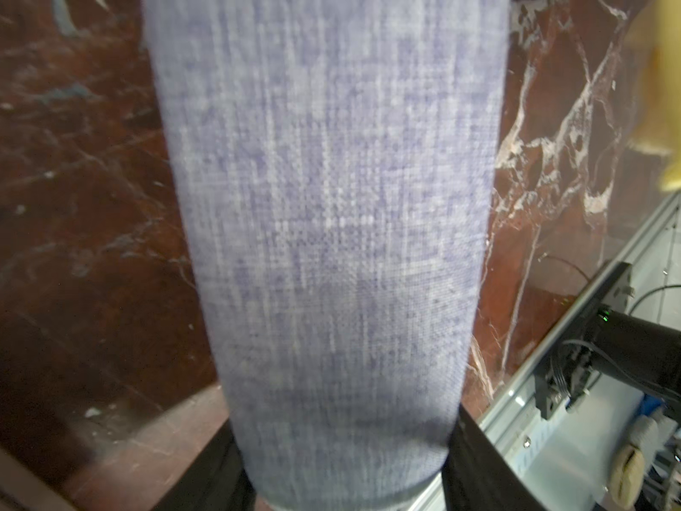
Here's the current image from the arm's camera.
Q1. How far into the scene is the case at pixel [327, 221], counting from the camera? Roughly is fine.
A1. About 2 inches

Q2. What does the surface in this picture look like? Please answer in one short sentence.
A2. The surface is a reddish-brown, marble-patterned one with white veins.

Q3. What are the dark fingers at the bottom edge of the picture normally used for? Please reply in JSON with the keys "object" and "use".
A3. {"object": "gripper fingers", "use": "grasping and holding objects"}

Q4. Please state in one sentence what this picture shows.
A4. A pale lavender, fabric-textured object resembling an eyeglass case is seen up close between dark gripper fingers, above a reddish-brown marbled surface with a metal rail and black equipment at the right.

